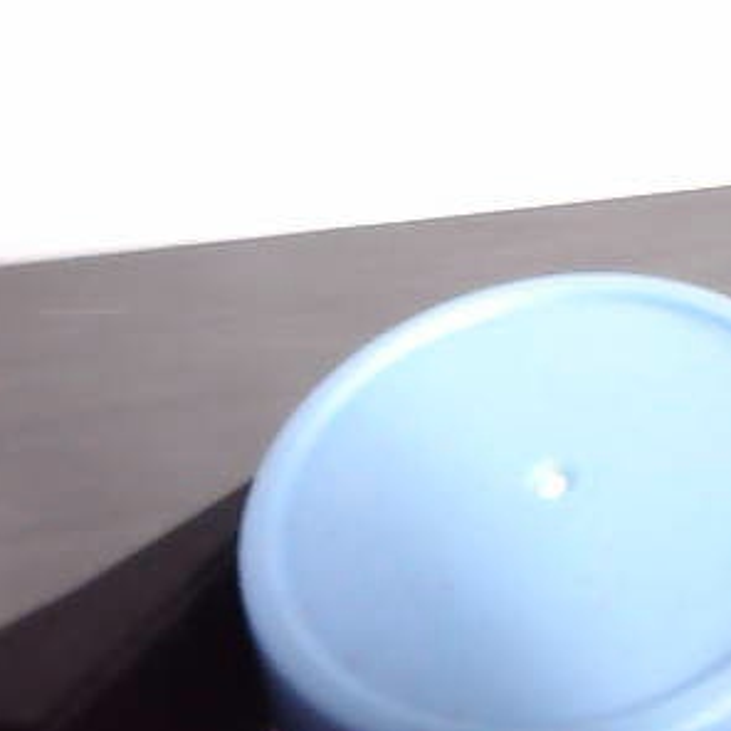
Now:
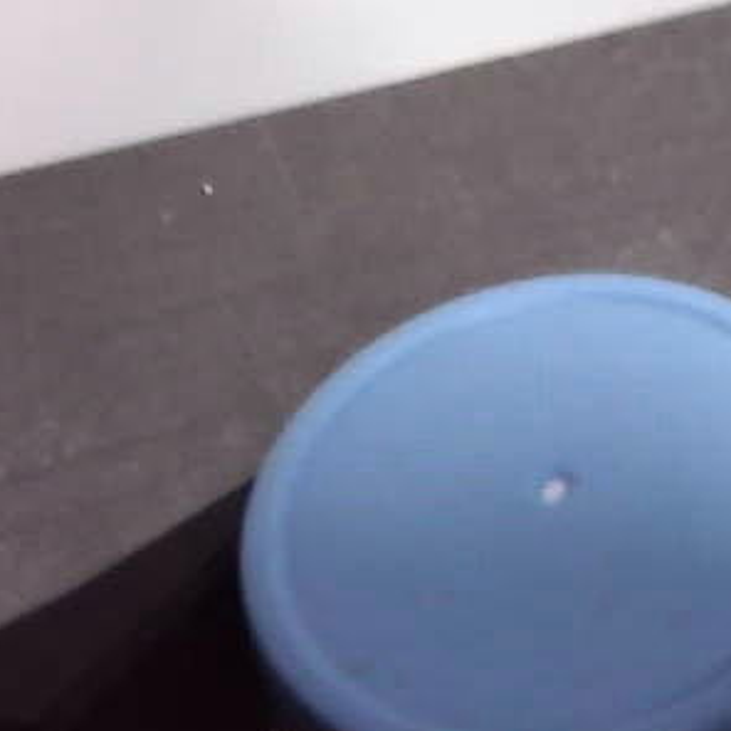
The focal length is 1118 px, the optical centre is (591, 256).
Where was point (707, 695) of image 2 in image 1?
moved
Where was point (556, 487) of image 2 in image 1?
moved
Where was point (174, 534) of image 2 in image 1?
on the gripper
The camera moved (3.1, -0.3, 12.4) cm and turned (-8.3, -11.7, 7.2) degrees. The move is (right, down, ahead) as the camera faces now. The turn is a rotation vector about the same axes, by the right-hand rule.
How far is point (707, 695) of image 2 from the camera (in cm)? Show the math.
Same point in image 1: it moved, so can't triangulate
Estimated depth ≈ 8.4 cm
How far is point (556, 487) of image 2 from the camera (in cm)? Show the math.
Same point in image 1: it moved, so can't triangulate
Estimated depth ≈ 9.9 cm
